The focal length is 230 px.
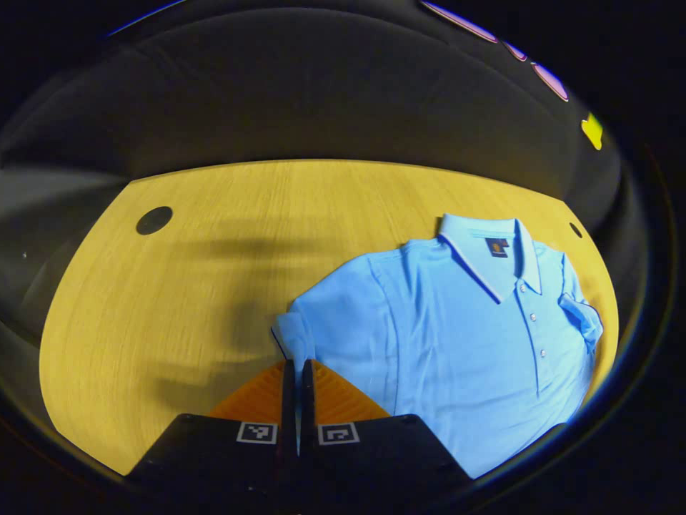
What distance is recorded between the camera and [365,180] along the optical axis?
28.8cm

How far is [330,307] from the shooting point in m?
0.171

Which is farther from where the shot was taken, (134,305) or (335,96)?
(335,96)

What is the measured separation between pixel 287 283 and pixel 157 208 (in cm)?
22.1

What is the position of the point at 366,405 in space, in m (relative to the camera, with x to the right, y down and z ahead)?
(0.014, 0.075, 0.083)

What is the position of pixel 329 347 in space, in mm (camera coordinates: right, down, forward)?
(-8, 72, 150)

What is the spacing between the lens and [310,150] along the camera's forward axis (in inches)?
10.88

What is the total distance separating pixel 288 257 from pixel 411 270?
0.363 feet

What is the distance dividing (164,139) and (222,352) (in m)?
0.299

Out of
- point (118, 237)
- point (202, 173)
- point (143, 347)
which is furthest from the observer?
point (202, 173)

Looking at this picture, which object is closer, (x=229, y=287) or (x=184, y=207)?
(x=229, y=287)

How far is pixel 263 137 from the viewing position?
0.239m

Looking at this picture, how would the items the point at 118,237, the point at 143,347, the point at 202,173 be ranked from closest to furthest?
the point at 143,347 < the point at 118,237 < the point at 202,173

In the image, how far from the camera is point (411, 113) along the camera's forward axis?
21.7 centimetres

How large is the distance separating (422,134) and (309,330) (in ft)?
0.967

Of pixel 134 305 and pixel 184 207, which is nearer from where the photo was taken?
pixel 134 305

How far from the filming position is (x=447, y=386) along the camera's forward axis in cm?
13.7

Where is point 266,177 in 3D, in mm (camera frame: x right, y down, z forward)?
(-97, -121, 272)

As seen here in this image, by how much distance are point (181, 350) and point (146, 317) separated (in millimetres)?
53

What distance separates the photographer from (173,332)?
0.138 m

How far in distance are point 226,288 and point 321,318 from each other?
0.085m

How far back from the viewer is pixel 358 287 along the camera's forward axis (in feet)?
0.602

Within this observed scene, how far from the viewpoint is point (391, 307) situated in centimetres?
17.5
